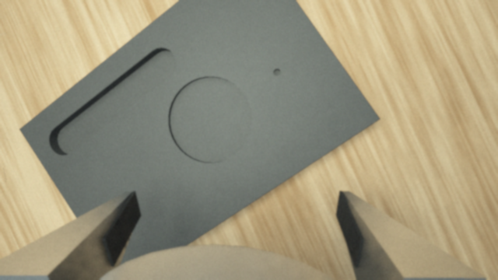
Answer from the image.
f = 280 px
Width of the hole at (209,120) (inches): 2.0
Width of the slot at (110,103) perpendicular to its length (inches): 0.8
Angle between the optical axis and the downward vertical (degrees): 8
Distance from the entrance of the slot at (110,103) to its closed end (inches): 0.3
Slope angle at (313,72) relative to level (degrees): 0
